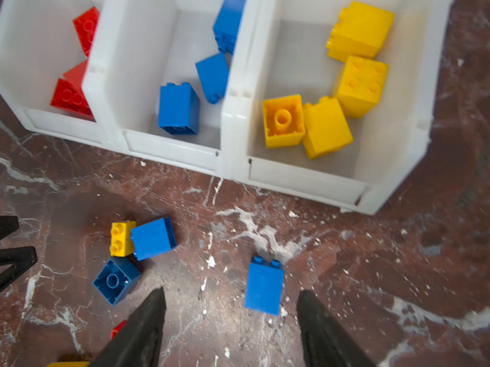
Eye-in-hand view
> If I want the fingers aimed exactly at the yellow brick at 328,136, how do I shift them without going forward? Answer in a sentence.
To point right at the yellow brick at 328,136, I need to shift 82 millimetres right and 31 millimetres up.
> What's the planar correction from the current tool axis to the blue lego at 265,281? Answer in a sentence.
In the gripper frame, pointing the fingers straight at the blue lego at 265,281 calls for a shift of 32 millimetres right and 85 millimetres down.
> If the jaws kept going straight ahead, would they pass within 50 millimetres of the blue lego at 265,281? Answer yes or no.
no
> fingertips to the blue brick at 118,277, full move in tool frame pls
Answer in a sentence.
The TCP reaches the blue brick at 118,277 after a tool-frame translation of 114 millimetres left, 98 millimetres down and 90 millimetres forward.
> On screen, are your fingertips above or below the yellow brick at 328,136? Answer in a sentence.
In the image, the fingertips are below the yellow brick at 328,136.
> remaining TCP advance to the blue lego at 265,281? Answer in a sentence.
The fingertips would draw level with the blue lego at 265,281 after a forward move of 76 millimetres.
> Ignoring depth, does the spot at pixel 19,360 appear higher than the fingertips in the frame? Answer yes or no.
No.
